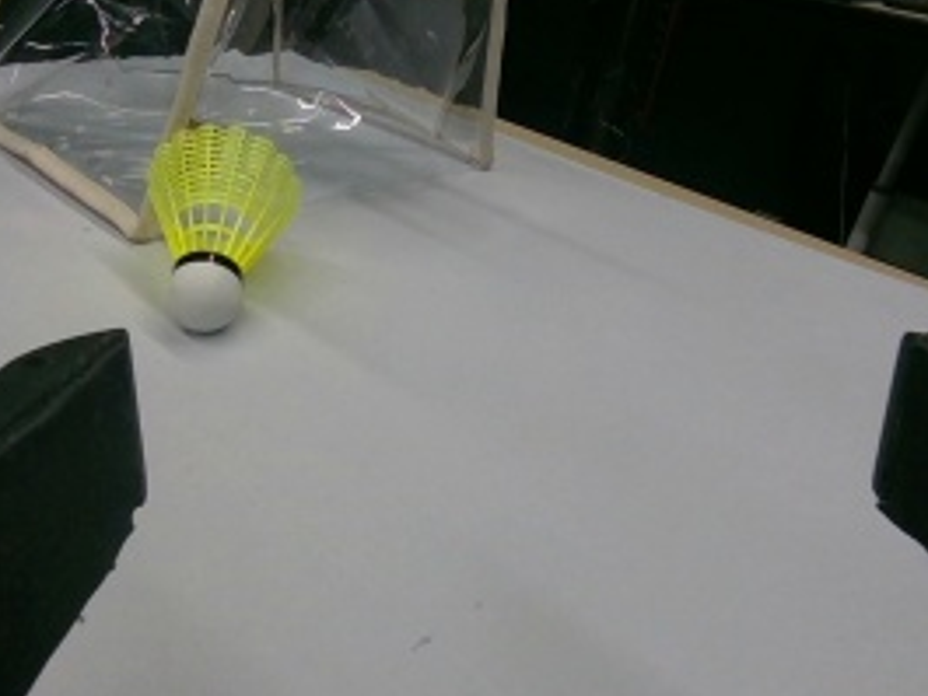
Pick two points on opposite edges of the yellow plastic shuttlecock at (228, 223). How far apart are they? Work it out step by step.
True size ≈ 5.6 cm
Opposite edges: (165, 236), (295, 210)
Size in pixels = √((295 − 165)² + (236 − 210)²) = 133 px
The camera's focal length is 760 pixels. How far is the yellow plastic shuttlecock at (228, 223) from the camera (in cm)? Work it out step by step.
Depth = focal length × true size ÷ size in pixels = 760 × 5.6 ÷ 133 = 32.0 cm
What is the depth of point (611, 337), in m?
0.332
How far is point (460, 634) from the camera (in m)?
0.190
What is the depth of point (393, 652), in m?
0.182
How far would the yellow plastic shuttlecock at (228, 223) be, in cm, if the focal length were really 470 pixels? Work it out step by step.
Depth = focal length × true size ÷ size in pixels = 470 × 5.6 ÷ 133 = 19.8 cm
